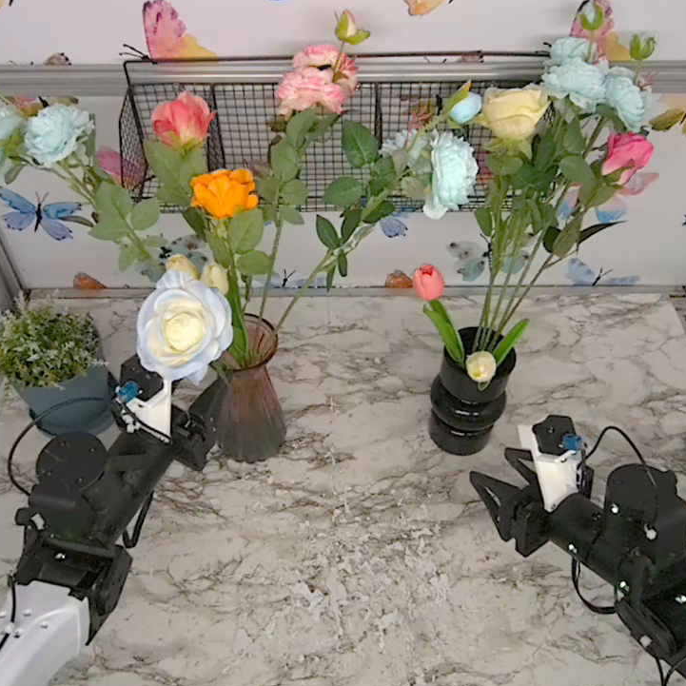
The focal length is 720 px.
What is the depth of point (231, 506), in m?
0.979
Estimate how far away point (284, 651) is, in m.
0.859
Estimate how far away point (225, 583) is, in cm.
91.2
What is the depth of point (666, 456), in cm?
103.1
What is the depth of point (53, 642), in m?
0.540
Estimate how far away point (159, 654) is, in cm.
85.6
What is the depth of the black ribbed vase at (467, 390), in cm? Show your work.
Physical size ~ 9.5 cm
Endpoints: (433, 379), (501, 401)
Size in the image = sqrt((501 - 433)**2 + (401 - 379)**2) = 71 px
Distance from the camera = focal length * physical size / size in the image = 720 * 9.5 / 71 = 96.3 cm
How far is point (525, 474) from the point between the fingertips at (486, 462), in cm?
4.4
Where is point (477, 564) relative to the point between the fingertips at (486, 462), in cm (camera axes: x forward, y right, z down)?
12.0, 1.5, 14.9
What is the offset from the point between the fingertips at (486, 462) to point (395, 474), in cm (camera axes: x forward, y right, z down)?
20.1, -8.3, 4.5
